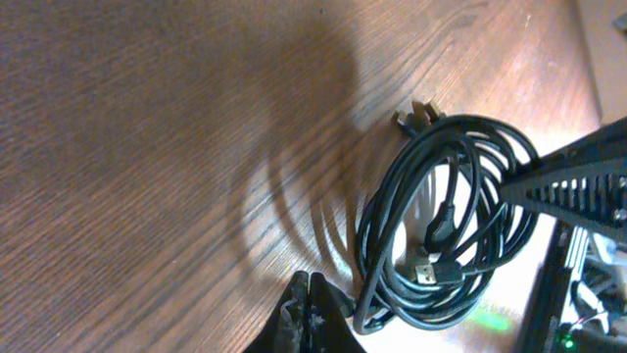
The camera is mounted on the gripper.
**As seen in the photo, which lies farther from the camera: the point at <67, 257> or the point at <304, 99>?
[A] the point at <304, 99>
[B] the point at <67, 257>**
A

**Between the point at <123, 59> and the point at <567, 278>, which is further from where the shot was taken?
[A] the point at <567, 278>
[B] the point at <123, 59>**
A

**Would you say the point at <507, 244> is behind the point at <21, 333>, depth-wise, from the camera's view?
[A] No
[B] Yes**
B

